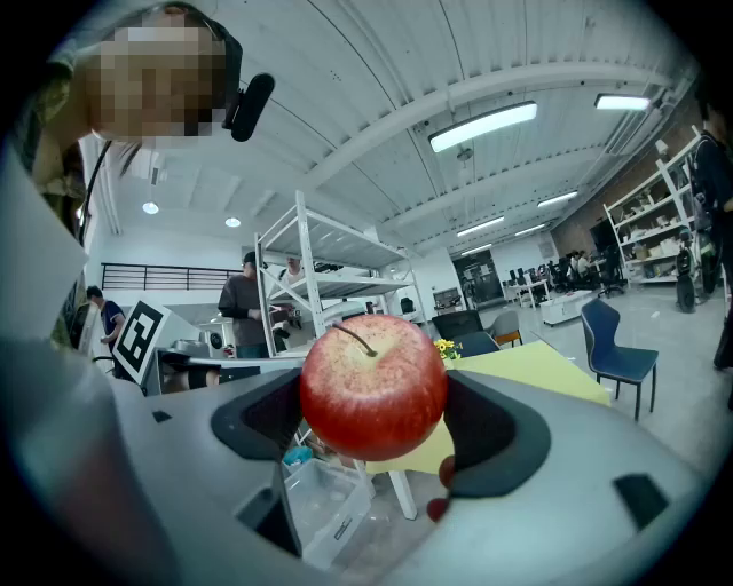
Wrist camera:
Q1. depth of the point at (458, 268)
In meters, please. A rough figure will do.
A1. 5.53 meters

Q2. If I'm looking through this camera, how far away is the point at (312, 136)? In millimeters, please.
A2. 1381 millimeters

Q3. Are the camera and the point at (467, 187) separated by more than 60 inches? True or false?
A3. true

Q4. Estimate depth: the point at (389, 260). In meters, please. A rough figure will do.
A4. 2.59 meters

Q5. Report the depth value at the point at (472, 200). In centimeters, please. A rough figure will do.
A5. 323 centimeters

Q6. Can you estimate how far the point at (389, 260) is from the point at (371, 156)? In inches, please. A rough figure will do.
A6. 57 inches

